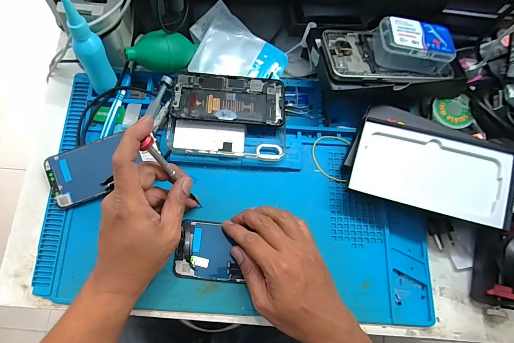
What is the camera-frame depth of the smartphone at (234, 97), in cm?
37.4
